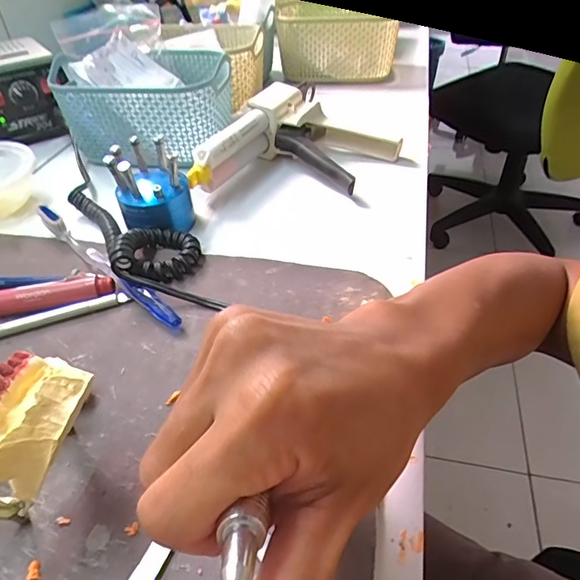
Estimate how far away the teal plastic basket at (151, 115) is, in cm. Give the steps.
Opposite edges: (48, 84), (231, 84)
True span ≈ 19.4 cm
Apparent span = 231 − 48 = 183 px
Focal length ≈ 470 px
Depth = focal length × true span / apparent span = 470 × 19.4 / 183 = 49.8 cm
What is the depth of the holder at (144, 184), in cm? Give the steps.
Opposite edges: (133, 135), (167, 229)
True span ≈ 8.2 cm
Apparent span = √((167 − 133)² + (229 − 135)²) = 100 px
Depth = focal length × true span / apparent span = 470 × 8.2 / 100 = 38.5 cm
